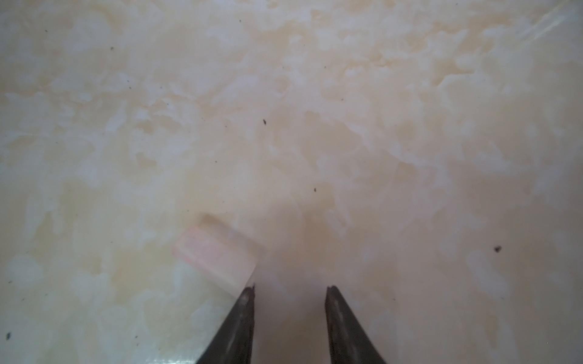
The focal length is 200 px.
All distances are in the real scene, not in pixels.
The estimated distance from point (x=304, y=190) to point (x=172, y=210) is 0.069 m.
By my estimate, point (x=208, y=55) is 0.119 m from the camera.
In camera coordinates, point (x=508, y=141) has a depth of 0.116 m.
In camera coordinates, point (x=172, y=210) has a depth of 0.105 m.
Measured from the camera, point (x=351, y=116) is 0.116 m away.
